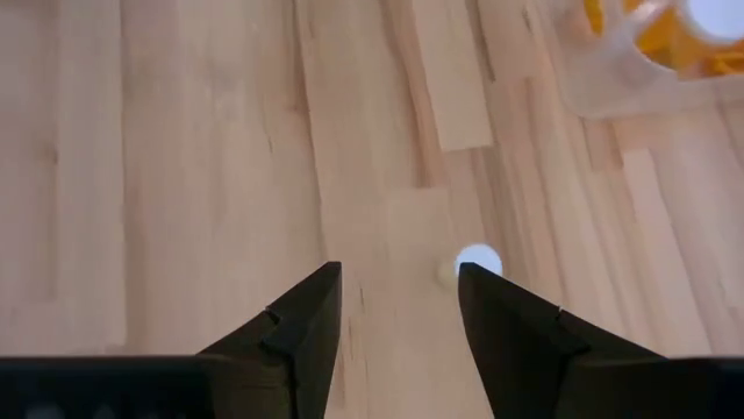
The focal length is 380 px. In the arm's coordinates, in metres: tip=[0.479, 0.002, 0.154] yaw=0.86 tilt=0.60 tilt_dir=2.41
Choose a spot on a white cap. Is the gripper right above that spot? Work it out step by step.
White cap: pixel (706, 19)
Where the gripper would land: (383, 291)
Gap right in the picture ≈ 0.199 m
Gap up in the picture ≈ 0.162 m
Picture right, in the arm's axes = (cos(yaw), sin(yaw)) = (cos(0.86), sin(0.86)) = (0.652, 0.758)
Picture up, in the arm's axes = (-sin(yaw), cos(yaw)) = (-0.758, 0.652)
Move = gap right × picture right + gap up × picture up = 0.199 × (0.652, 0.758) + 0.162 × (-0.758, 0.652) = (0.007, 0.256) m
Target = tip + move = (0.479, 0.002) + (0.007, 0.256) = (0.486, 0.258) m
Length of the move = √(0.007² + 0.256²) = 0.256 m
Lined up (within 0.02 m)? 0.256 ≥ 0.02, so no
